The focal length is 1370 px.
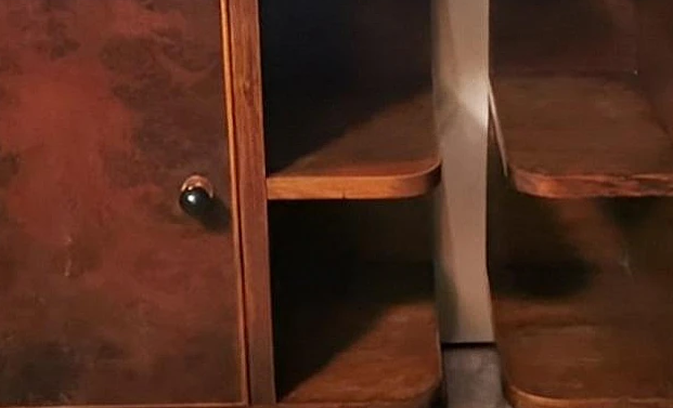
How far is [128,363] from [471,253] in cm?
56

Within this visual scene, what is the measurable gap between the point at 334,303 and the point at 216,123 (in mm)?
403

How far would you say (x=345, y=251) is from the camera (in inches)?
71.3

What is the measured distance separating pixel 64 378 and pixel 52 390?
2cm

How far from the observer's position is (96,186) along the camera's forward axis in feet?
4.57

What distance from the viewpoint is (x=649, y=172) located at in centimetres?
139

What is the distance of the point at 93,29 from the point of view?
1.33 m

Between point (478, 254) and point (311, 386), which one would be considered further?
point (478, 254)

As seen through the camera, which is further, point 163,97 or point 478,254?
point 478,254

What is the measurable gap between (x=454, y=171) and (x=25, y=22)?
2.19 feet

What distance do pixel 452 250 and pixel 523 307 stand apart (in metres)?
0.19

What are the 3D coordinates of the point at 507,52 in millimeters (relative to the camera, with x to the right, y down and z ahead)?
(216, -192, 1710)

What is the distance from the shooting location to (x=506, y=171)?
1452 mm

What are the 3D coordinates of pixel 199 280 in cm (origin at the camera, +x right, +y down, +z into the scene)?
(-14, 8, 143)

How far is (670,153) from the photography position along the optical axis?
1435mm

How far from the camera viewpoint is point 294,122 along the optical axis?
1556 mm

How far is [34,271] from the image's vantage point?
4.69 feet

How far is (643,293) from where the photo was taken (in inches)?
66.8

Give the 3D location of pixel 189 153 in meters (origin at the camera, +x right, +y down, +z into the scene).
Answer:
(-0.15, -0.05, 1.38)

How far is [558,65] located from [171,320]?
1.96 feet
